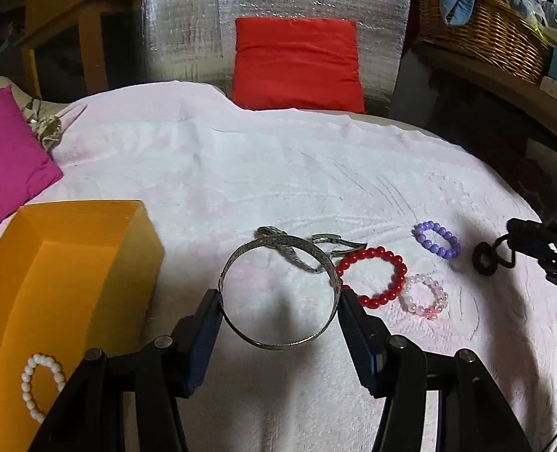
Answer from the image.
Operator: I need to know which is nearer the camera, point <193, 300> or point <206, 391>.
Robot: point <206, 391>
Operator: I need to know which is nearer the camera, point <129, 43> or point <156, 344>.
Robot: point <156, 344>
Operator: I need to know which is nearer the camera, point <346, 131> or point <202, 32>.
Robot: point <346, 131>
Operator: For this image, determine the depth of point <323, 182>. Measure in m. Digits only.
Robot: 0.31
